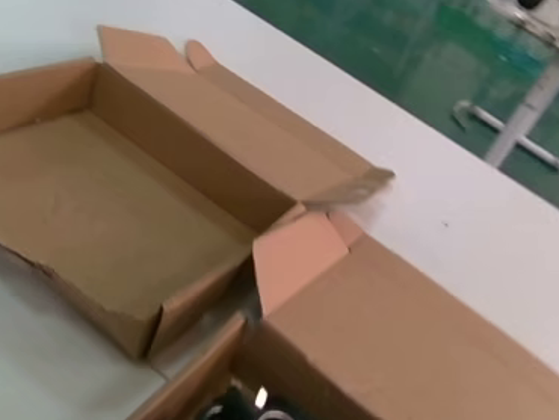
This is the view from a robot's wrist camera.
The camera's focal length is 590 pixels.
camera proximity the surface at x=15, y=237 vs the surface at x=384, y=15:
The surface at x=15, y=237
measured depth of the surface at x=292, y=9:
123 in
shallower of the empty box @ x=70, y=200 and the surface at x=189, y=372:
The surface at x=189, y=372
